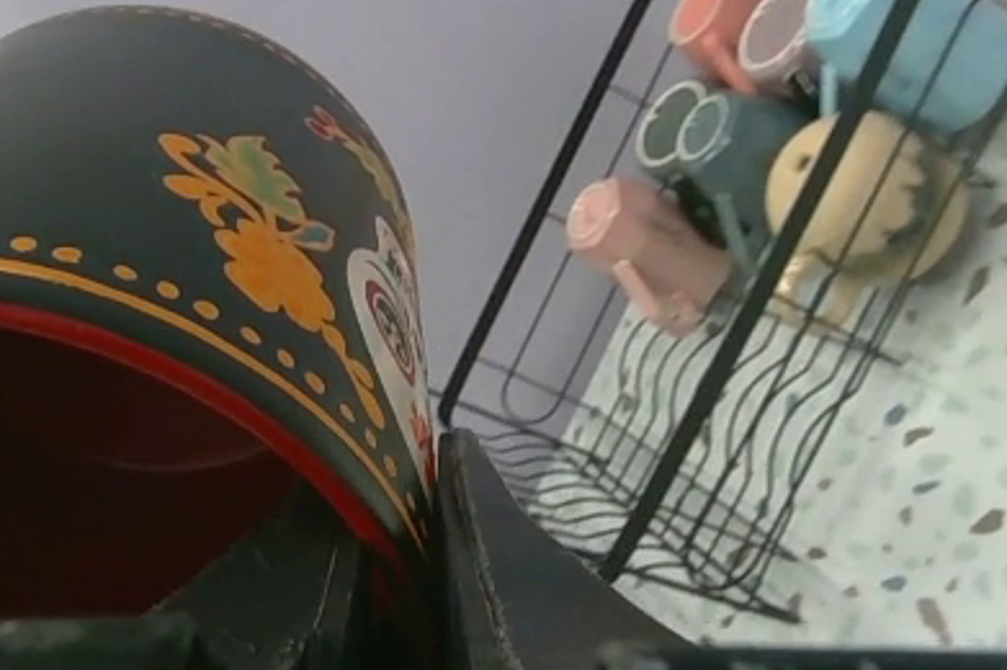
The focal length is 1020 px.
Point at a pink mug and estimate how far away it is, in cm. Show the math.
Location: (629, 228)
Edge pixels: (584, 190), (708, 306)
Apparent span = sqrt((708 - 584)**2 + (306 - 190)**2) = 170 px
Real span ~ 13.0 cm
Distance = focal length * real span / apparent span = 1020 * 13.0 / 170 = 78.0 cm
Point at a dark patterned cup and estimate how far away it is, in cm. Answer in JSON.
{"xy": [181, 284], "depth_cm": 9.7}
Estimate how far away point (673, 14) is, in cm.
84.8
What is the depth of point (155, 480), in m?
0.175
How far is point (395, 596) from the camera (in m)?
0.100
